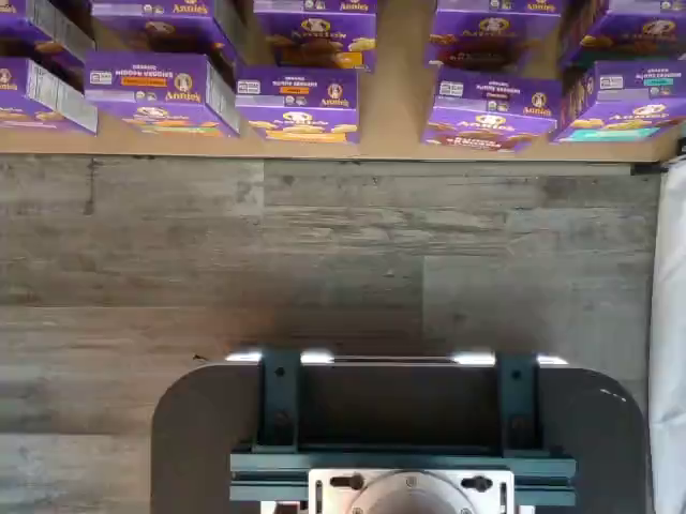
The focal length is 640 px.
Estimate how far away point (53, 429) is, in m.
1.009
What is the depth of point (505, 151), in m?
0.922
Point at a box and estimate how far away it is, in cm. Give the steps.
Pixel: (289, 104)
Edge pixels: (237, 104), (357, 104)
Size in the image = 357 − 237 = 120 px
Physical size ≈ 13.6 cm
Distance = focal length × physical size / size in the image = 640 × 13.6 / 120 = 72.5 cm
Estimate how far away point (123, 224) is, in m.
1.004
